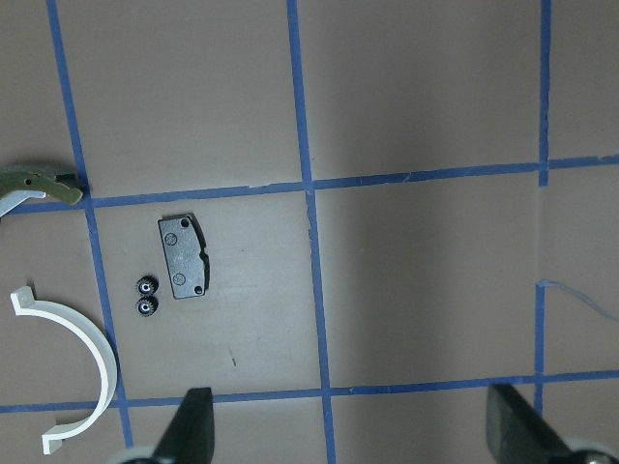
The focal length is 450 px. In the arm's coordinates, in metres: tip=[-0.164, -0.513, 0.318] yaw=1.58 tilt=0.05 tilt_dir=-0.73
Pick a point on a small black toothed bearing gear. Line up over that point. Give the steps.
Small black toothed bearing gear: pixel (147, 304)
Where the gripper would land: (336, 241)
Gap right in the picture ≈ -0.210 m
Gap up in the picture ≈ -0.068 m
Picture right, in the arm's axes = (cos(yaw), sin(yaw)) = (cos(1.58), sin(1.58)) = (-0.009, 1.000)
Picture up, in the arm's axes = (-sin(yaw), cos(yaw)) = (-1.000, -0.009)
Move = gap right × picture right + gap up × picture up = -0.210 × (-0.009, 1.000) + (-0.068) × (-1.000, -0.009) = (0.070, -0.209) m
Target = tip + move = (-0.164, -0.513) + (0.070, -0.209) = (-0.094, -0.722) m
Length of the move = √(0.070² + (-0.209)²) = 0.220 m
Lined up before the move (within 0.02 m)? 0.220 ≥ 0.02, so no
